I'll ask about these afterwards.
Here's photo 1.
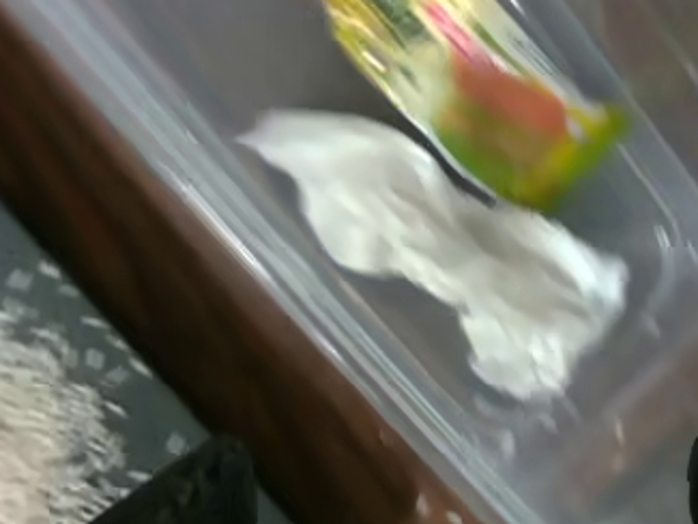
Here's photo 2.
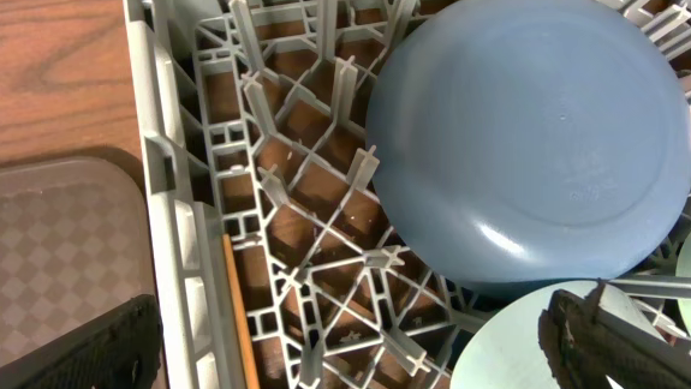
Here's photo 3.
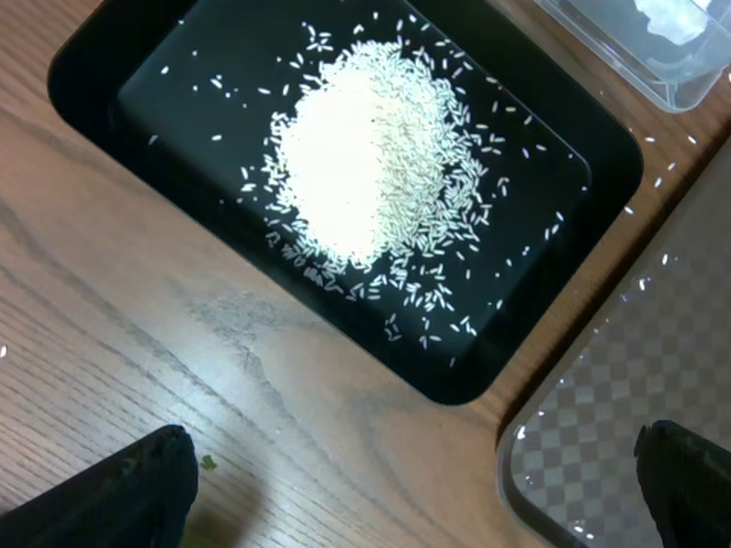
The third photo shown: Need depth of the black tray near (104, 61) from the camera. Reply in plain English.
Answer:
Somewhere near 26.4 cm.
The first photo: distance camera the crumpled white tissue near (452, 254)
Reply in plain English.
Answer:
The depth is 23.2 cm.
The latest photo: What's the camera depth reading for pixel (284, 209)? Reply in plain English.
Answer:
Estimated at 29.0 cm.
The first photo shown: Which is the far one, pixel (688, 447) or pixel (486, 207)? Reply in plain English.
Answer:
The more distant is pixel (688, 447).
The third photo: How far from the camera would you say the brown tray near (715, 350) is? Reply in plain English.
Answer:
Roughly 30.7 cm.
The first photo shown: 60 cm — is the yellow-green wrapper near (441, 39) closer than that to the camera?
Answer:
Yes.
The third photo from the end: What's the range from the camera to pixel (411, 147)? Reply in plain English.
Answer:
23.2 cm.
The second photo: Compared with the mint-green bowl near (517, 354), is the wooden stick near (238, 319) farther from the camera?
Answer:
Yes.
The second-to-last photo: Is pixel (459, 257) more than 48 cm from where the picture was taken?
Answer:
No.
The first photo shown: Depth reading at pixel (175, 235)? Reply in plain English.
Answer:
Pixel (175, 235) sits about 25.1 cm away.
